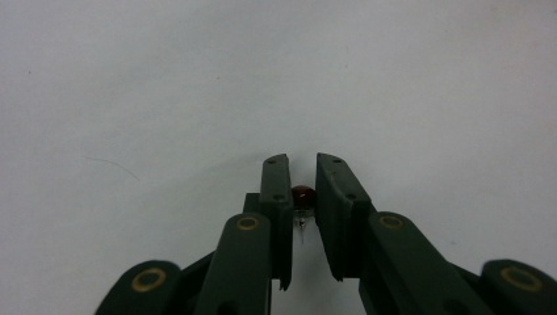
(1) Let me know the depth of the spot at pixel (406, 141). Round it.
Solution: 0.12 meters
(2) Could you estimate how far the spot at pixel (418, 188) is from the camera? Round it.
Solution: 0.12 meters
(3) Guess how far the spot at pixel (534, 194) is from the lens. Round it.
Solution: 0.12 meters
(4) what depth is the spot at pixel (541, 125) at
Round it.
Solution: 0.12 meters
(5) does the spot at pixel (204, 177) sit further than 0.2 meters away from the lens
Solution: nope
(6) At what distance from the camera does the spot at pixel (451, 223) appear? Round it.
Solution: 0.12 meters
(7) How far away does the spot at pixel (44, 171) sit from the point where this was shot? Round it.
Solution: 0.12 meters
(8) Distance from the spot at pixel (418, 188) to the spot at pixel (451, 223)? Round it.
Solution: 0.02 meters
